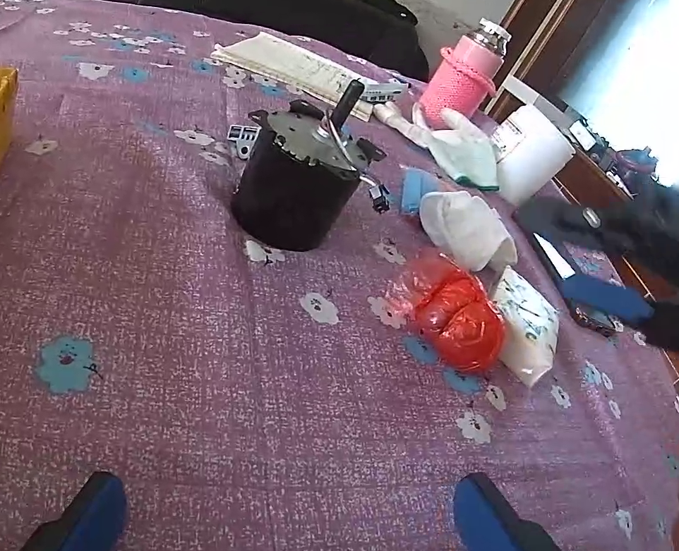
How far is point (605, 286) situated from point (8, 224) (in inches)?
12.29

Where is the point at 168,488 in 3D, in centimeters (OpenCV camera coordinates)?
(-5.0, 6.2, 10.9)

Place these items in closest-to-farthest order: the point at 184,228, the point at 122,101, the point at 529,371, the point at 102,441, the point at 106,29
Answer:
1. the point at 102,441
2. the point at 184,228
3. the point at 529,371
4. the point at 122,101
5. the point at 106,29

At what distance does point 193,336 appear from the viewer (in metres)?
0.155

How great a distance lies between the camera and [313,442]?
0.477 ft

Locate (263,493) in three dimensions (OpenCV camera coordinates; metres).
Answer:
(-0.023, 0.068, 0.122)

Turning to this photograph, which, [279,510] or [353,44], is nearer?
[279,510]

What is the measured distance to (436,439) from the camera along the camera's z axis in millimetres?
174

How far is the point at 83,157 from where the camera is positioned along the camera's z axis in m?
0.203

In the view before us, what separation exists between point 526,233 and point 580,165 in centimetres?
83.8

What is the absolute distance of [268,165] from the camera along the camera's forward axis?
0.653 feet

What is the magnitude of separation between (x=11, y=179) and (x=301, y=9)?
1.439m

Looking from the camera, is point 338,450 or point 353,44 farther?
point 353,44

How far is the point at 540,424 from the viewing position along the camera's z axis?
8.64 inches

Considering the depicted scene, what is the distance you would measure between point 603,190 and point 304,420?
1136 millimetres

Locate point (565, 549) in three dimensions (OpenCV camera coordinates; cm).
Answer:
(11.6, 12.5, 15.9)

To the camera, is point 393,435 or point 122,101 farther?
point 122,101

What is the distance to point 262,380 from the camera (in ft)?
0.509

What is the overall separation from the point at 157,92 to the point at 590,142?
1214mm

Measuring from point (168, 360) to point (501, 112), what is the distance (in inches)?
62.84

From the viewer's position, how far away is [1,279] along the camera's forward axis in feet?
0.426

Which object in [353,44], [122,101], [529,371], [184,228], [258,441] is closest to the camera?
[258,441]

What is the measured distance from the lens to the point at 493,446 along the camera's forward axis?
0.615 feet
